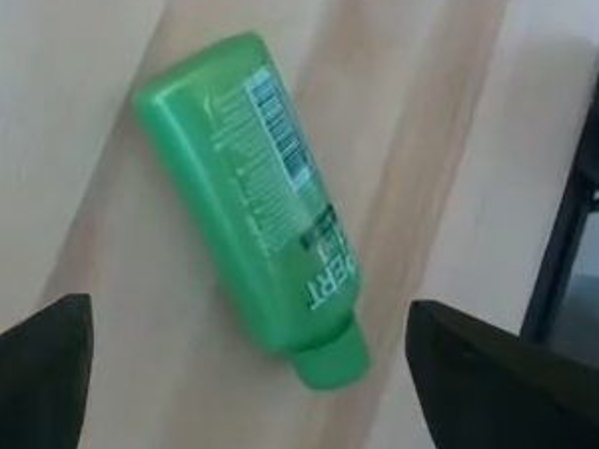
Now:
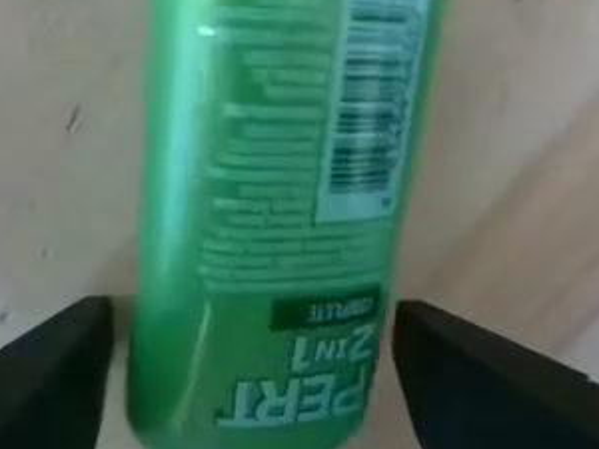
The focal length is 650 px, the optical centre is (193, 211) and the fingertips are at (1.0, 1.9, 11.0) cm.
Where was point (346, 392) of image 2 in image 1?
[348, 258]
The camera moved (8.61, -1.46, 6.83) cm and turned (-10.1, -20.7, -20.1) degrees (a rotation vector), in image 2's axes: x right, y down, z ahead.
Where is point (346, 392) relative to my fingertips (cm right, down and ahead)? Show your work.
In image 1: (348, 258)
Lens distortion: small
Corrected for the turn = (348, 258) rotated by (10.1, 20.7, 20.1) degrees = (616, 247)
Parallax in x = 616 - 346 = 270 px
Pixels from centre = 616 - 193 = 423 px
Depth = (focal length · move right - pixels from centre · move ahead) / parallax = (650 · 8.61 - 423 · 6.83) / 270 = (5596.5 - 2889.09) / 270 = 2707.41 / 270 = 10.0 cm
Right of the camera = (x - centre x) · depth / focal length = (346 - 193) · 10.0 / 650 = 2.4 cm
Down from the camera = (y - centre y) · depth / focal length = (392 - 211) · 10.0 / 650 = 2.8 cm
Offset = (right, down, depth) - fingertips = (2.4, 2.8, 10.0) - (1.0, 1.9, 11.0) = (1.4, 0.9, -1.0) cm
Would closing now pinch that exact spot? yes
